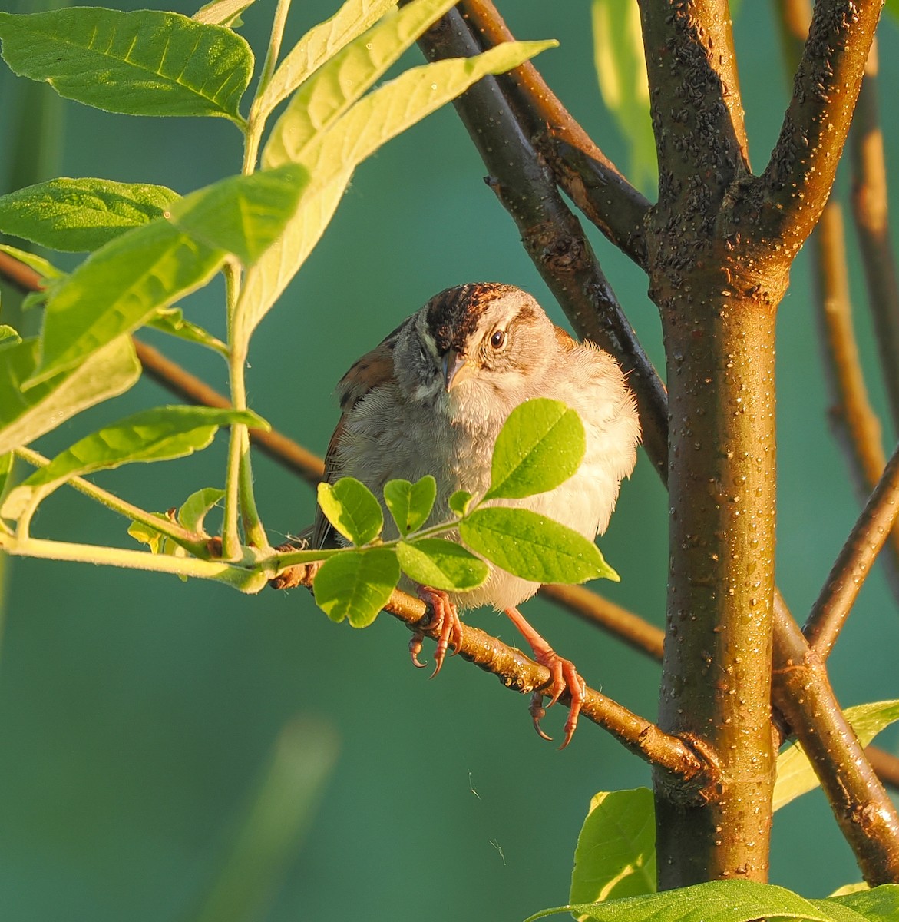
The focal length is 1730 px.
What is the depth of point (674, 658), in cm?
23.2
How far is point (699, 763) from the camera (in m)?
0.23
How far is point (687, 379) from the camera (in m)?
0.23
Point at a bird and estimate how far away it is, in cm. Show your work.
Position in the image: (461, 426)
Edge pixels: (447, 290), (561, 747)
Size in the image = √((561 − 447)² + (747 − 290)²) = 471 px
True size ≈ 9.2 cm
Depth = focal length × true size ÷ size in the image = 1730 × 9.2 ÷ 471 = 33.8 cm
